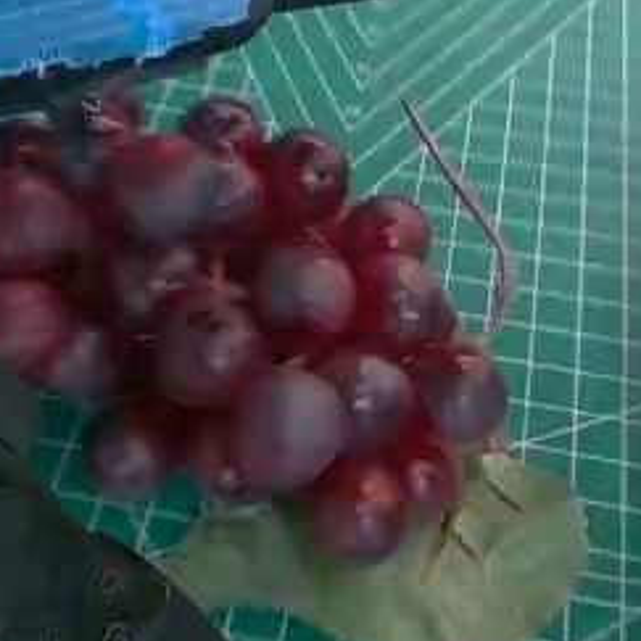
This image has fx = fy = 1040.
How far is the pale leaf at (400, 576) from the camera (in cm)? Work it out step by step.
Physical size: about 5.4 cm
Opposite edges: (257, 606), (588, 539)
Size in the image = sqrt((588 - 257)^2 + (606 - 539)^2) = 338 px
Depth = focal length * physical size / size in the image = 1040 * 5.4 / 338 = 16.6 cm
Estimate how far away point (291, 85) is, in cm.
27.0
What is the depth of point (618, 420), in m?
0.205
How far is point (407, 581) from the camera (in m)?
0.158
